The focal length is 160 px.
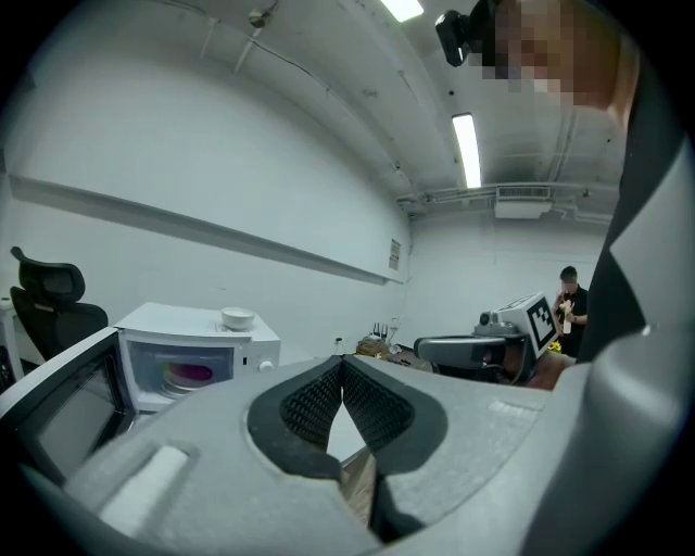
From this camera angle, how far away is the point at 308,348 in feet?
6.340

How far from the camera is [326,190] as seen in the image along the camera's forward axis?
1794 millimetres

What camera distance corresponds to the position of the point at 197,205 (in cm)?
91.5

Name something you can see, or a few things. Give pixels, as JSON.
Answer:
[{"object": "eggplant", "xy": [191, 375]}]

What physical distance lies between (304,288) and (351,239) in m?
0.885

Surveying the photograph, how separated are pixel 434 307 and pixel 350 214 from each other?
8.189 ft

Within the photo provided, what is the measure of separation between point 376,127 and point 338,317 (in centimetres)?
262.3

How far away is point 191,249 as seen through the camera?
3.351 ft

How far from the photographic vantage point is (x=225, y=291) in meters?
1.244

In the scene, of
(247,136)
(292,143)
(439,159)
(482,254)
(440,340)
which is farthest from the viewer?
(482,254)

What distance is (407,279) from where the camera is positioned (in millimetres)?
3557

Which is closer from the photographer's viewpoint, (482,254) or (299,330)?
(299,330)

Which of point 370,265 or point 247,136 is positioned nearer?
point 247,136

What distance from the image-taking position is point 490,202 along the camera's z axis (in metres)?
2.439

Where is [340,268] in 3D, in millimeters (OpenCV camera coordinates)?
(-57, -89, 2256)

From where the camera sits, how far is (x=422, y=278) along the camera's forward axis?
333.5 centimetres

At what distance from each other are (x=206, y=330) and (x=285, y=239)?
4.097ft

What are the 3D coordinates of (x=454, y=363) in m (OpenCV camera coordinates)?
(0.122, 0.098, 0.150)
